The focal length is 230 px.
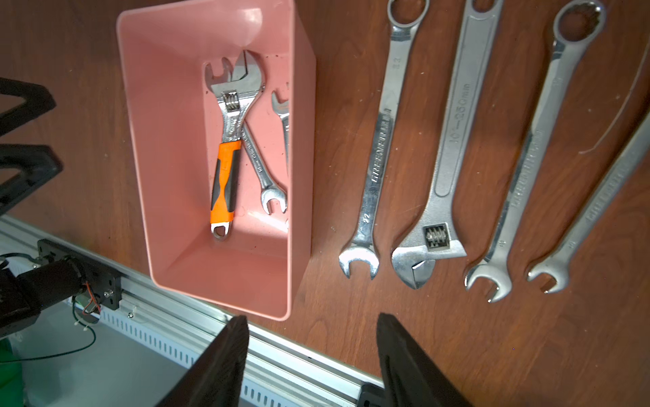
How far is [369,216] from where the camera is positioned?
236mm

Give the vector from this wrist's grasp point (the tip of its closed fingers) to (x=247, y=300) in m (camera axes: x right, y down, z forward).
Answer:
(-0.066, 0.035, 0.117)

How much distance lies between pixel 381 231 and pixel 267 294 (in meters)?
0.13

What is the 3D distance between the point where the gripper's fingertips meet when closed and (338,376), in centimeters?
26.4

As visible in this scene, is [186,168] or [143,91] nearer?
[143,91]

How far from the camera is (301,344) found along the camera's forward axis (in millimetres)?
305

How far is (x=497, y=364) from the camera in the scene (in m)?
0.24

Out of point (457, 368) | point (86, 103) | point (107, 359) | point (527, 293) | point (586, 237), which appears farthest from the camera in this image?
point (107, 359)

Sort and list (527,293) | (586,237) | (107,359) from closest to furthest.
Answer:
(586,237) < (527,293) < (107,359)

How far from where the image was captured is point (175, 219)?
26.0cm

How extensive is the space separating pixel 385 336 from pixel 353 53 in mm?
215

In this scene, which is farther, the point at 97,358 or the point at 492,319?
the point at 97,358

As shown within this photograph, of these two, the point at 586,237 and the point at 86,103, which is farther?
the point at 86,103

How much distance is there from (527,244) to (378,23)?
0.23 metres

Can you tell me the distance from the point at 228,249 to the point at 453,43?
12.10 inches

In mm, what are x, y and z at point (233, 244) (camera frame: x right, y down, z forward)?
(-109, 51, 294)

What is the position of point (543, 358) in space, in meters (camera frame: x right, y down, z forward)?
(0.222, 0.143, 0.223)

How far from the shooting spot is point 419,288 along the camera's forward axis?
242 millimetres

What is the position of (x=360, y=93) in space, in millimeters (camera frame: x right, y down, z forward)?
(40, -96, 217)

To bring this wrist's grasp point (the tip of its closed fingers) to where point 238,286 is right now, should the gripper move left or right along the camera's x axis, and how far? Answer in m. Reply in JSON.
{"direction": "left", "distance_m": 0.081}

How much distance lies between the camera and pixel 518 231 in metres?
0.20

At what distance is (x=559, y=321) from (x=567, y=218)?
94 mm

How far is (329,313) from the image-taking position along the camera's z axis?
0.28 meters

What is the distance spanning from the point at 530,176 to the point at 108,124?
19.39 inches

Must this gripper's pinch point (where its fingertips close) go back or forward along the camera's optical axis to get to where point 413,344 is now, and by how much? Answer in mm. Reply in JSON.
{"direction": "back", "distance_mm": 18}

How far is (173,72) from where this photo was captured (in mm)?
231

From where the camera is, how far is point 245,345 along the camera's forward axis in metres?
0.08
